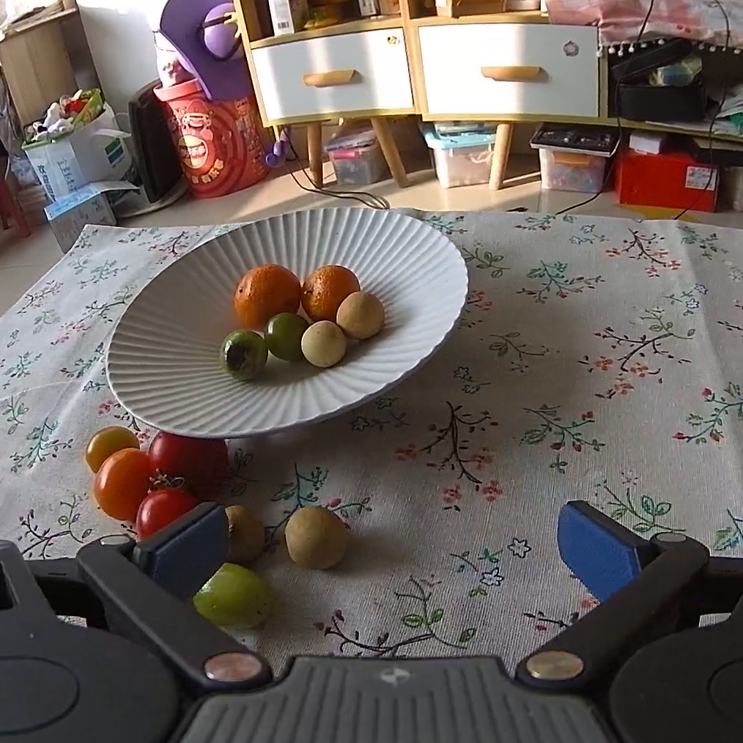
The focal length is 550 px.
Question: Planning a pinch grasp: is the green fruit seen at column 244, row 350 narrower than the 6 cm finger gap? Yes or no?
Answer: Yes.

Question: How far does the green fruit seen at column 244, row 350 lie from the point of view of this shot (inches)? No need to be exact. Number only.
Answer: 11

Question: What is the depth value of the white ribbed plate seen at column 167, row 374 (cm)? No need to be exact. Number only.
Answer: 29

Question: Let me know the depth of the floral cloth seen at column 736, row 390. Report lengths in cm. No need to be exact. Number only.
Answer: 25

